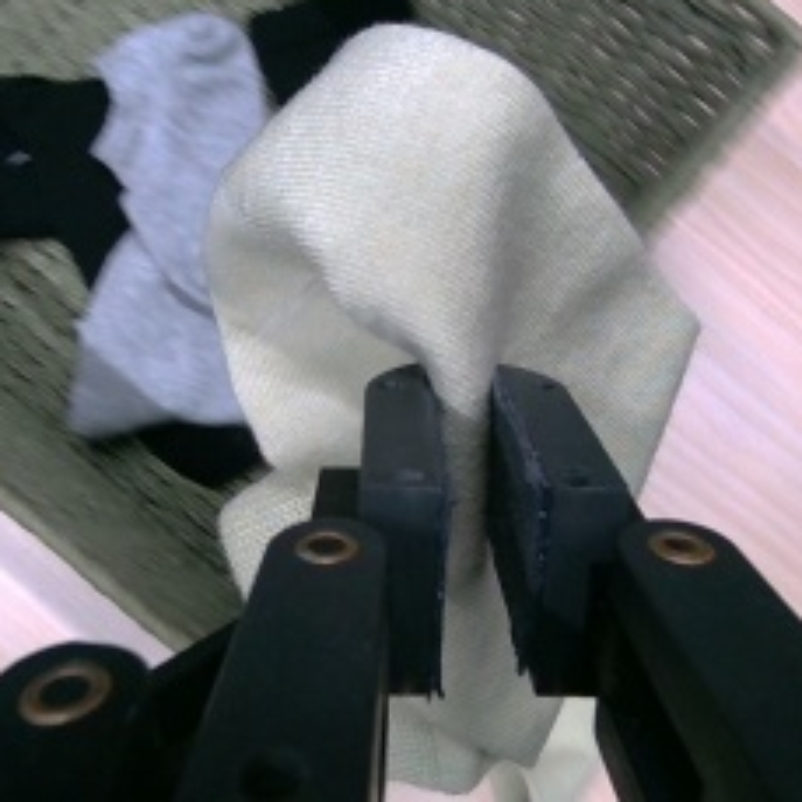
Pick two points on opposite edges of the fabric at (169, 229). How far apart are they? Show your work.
Real size ≈ 17.3 cm
Endpoints: (154, 420), (187, 15)
Apparent size = √((187 - 154)² + (420 - 15)²) = 406 px
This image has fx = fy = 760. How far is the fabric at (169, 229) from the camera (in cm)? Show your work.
Distance = focal length × real size / apparent size = 760 × 17.3 / 406 = 32.4 cm
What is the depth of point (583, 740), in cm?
31.4
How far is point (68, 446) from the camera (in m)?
0.317
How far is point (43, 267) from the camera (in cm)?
32.9
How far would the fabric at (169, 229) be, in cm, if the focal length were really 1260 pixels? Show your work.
Distance = focal length × real size / apparent size = 1260 × 17.3 / 406 = 53.7 cm
